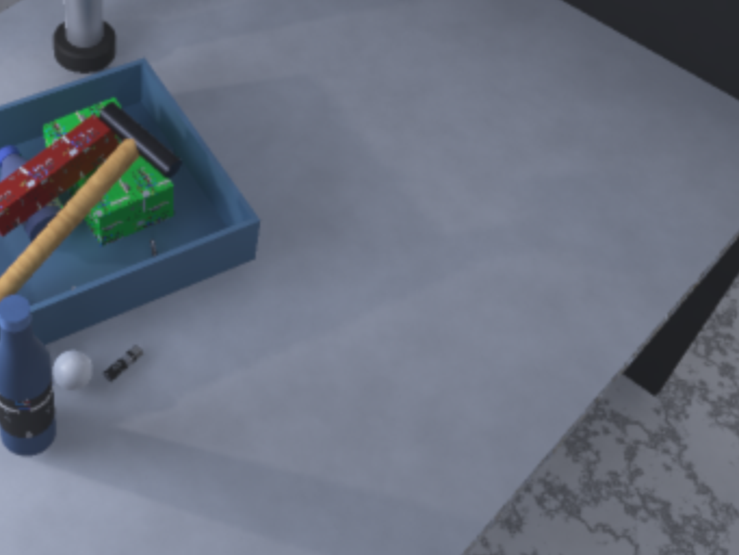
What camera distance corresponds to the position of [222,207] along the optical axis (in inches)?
56.49

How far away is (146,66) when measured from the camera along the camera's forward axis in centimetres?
148.5

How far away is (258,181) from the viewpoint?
1.500 m

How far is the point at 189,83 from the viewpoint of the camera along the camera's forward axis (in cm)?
158.2

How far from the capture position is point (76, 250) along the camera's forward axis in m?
1.387

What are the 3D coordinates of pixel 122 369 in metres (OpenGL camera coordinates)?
(-0.271, -0.102, -1.296)

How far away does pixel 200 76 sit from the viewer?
159.3 centimetres

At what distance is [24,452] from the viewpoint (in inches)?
48.00

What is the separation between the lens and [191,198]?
4.797ft

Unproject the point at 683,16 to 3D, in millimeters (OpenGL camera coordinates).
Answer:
(427, 361, -1691)

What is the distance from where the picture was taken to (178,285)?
137.3 cm
